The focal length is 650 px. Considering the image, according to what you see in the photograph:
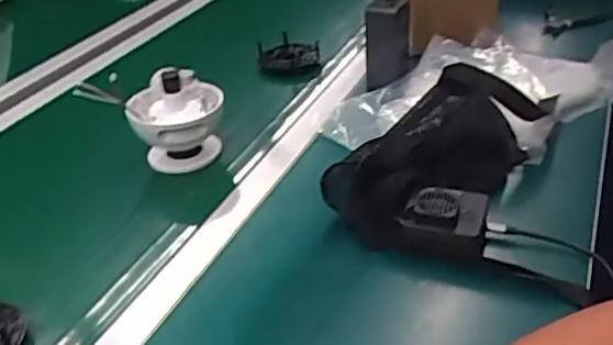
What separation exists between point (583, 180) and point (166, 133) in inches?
19.71

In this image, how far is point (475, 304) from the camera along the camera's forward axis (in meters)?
0.60

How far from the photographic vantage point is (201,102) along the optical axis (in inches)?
30.93

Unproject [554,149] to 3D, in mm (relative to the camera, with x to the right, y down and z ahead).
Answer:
(301, -27, 792)

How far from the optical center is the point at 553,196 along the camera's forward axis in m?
0.76

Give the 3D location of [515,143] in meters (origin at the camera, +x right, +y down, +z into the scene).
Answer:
(0.248, -0.035, 0.773)

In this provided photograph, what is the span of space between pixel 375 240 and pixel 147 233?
428 mm

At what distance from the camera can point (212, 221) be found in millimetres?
756

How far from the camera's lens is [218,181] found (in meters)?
0.84

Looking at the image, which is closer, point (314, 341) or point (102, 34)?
point (314, 341)

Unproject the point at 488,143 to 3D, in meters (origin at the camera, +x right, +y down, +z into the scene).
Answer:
(0.205, -0.033, 0.734)

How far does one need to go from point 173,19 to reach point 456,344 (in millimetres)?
910

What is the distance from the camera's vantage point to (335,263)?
0.65m

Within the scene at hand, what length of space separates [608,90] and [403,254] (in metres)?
0.46

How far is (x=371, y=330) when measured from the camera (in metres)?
0.61

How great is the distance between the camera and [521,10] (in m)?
1.14

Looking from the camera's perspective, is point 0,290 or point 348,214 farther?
point 0,290

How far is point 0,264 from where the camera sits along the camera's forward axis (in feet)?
3.54

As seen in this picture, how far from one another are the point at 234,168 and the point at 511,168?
0.34 meters

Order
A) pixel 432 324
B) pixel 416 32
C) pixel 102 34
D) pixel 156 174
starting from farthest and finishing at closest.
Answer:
pixel 102 34, pixel 416 32, pixel 156 174, pixel 432 324

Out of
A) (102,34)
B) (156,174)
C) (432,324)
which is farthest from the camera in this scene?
(102,34)

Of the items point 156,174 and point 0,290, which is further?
point 0,290
